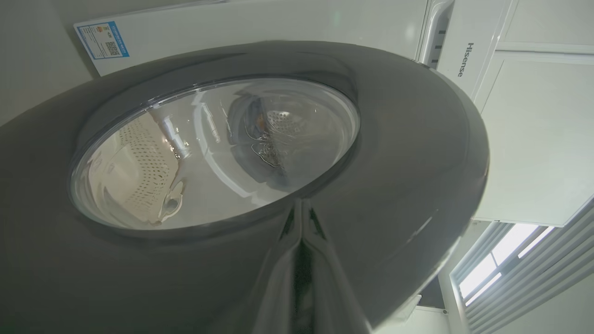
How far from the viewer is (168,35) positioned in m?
0.412

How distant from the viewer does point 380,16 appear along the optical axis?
342 millimetres

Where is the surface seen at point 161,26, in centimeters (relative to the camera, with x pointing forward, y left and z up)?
(40.9, 25.2, 25.5)

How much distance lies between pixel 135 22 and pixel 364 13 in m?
0.426

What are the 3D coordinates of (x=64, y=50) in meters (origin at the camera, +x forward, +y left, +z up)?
(0.435, 0.479, 0.233)

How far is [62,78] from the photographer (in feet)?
1.441

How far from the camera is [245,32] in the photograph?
0.385 metres

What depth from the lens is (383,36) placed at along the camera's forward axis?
358 millimetres

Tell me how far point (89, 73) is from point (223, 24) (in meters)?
0.354

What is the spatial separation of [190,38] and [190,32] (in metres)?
0.010

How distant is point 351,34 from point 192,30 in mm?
280

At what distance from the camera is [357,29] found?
0.357m

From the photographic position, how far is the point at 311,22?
1.192 ft

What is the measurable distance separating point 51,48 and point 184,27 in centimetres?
28.3

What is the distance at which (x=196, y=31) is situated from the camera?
0.398 m

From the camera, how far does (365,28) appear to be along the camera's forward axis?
354mm

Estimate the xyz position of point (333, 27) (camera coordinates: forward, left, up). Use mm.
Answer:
(361, -57, 219)
